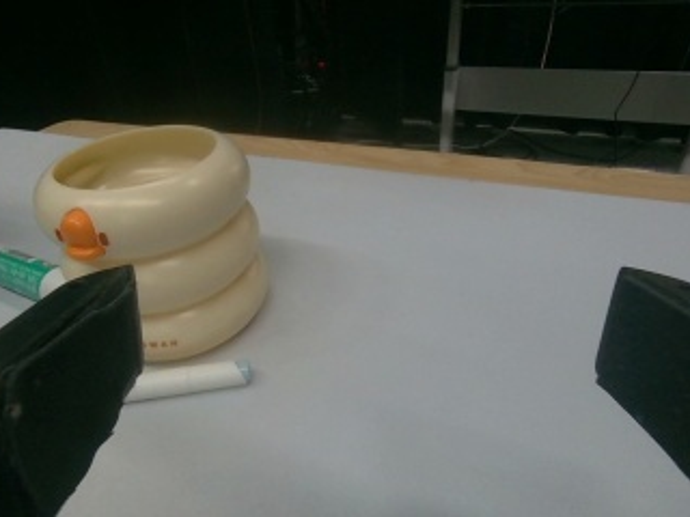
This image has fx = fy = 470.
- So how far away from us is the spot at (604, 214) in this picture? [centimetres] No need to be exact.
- 34 cm
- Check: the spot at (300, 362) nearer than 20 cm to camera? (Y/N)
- N
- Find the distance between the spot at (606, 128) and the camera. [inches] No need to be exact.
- 77 in
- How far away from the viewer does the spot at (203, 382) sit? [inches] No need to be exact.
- 9 in
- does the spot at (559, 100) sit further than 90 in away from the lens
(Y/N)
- N
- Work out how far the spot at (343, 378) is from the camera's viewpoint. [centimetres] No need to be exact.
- 23 cm
